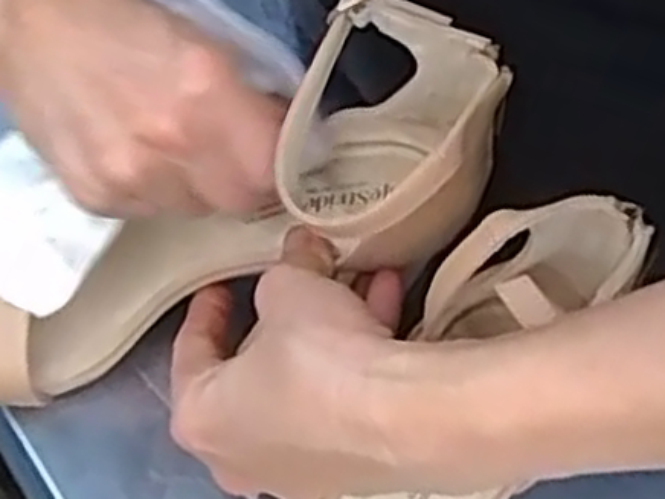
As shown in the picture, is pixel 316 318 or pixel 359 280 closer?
pixel 316 318

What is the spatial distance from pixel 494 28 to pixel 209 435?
15.5cm

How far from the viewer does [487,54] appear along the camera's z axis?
0.331 metres

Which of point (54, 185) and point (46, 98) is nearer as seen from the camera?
point (46, 98)

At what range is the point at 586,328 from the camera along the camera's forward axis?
25.1 cm

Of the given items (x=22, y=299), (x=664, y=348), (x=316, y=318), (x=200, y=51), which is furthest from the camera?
(x=22, y=299)

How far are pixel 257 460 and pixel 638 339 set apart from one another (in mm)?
125

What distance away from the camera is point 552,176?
1.175 feet

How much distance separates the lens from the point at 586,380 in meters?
0.247

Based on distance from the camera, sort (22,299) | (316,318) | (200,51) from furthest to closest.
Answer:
1. (22,299)
2. (200,51)
3. (316,318)

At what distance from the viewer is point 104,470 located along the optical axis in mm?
400

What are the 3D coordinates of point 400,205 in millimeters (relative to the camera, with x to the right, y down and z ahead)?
(20, -13, 317)

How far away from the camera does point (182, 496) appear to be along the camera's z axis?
39.3 cm

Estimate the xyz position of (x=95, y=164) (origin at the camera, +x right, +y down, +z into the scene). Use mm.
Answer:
(-78, -28, 339)

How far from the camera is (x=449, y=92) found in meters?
0.346

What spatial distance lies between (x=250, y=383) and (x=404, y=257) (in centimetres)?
9.9

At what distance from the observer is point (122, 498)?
0.392 metres

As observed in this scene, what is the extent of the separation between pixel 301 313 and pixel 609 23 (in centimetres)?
12.6

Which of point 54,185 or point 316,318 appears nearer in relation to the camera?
point 316,318

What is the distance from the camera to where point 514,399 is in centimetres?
25.6

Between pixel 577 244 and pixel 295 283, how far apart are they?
8.7cm

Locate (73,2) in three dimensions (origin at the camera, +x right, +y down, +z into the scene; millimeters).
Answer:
(-87, -83, 344)

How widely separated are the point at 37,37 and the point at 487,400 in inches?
7.43
